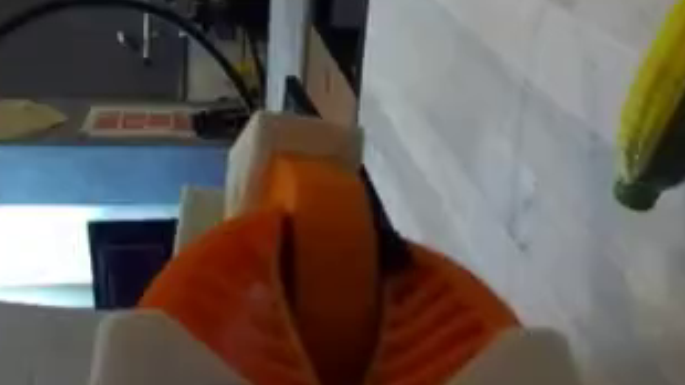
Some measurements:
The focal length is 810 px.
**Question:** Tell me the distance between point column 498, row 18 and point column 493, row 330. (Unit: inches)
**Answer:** Approximately 14.2 in.

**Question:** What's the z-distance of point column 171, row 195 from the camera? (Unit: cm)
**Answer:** Approximately 327.0 cm.

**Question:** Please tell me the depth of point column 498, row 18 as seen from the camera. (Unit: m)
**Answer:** Approximately 0.494 m.

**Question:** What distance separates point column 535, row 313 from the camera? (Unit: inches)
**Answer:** Approximately 17.3 in.

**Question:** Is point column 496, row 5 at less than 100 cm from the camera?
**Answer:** Yep.

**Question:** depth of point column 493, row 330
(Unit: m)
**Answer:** Approximately 0.166 m.

